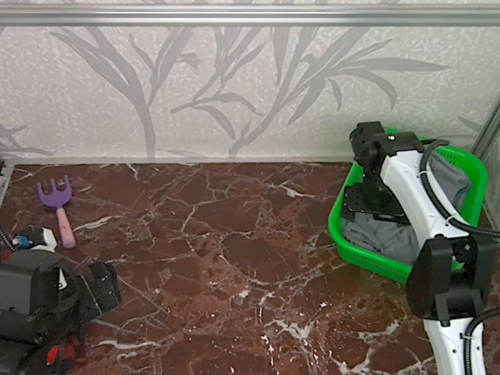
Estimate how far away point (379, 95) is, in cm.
115.1
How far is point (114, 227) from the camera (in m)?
1.123
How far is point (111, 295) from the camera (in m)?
0.687
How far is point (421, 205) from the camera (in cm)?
73.1
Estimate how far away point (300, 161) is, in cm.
126.2
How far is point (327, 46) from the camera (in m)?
1.057
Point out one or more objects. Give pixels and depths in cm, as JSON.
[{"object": "purple pink toy rake", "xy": [57, 196], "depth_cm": 117.0}]
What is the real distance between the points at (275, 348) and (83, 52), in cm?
71.6
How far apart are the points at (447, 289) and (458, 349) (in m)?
0.082
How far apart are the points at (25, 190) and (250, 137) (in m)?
0.557
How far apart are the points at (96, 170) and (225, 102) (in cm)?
36.0
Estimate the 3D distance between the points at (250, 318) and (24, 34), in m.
0.727
